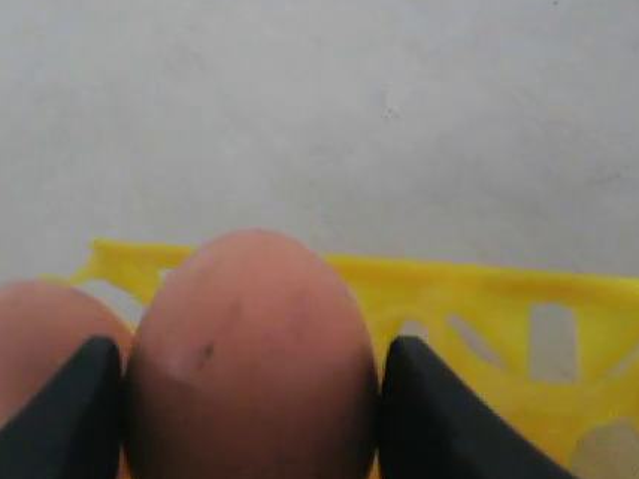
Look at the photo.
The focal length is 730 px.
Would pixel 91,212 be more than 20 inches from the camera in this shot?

no

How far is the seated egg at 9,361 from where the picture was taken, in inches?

5.4

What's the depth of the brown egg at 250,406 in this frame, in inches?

3.9

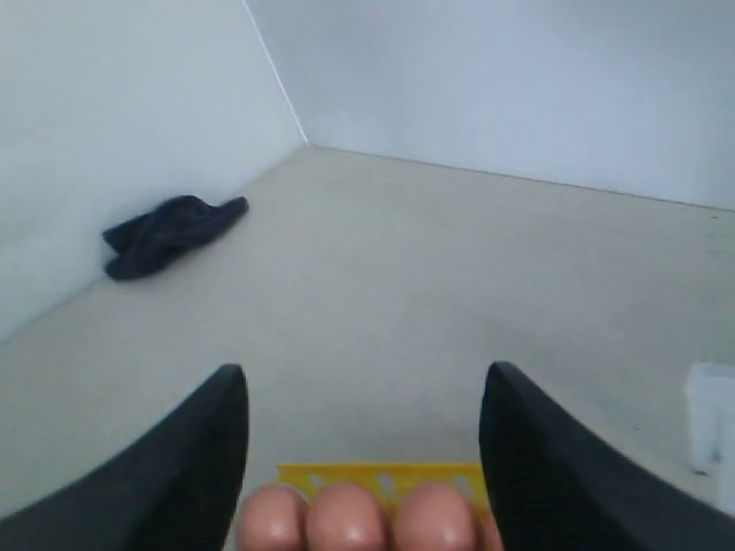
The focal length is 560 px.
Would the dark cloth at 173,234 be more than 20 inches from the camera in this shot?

yes

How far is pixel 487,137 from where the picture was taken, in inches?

24.4

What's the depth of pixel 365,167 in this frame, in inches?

32.1

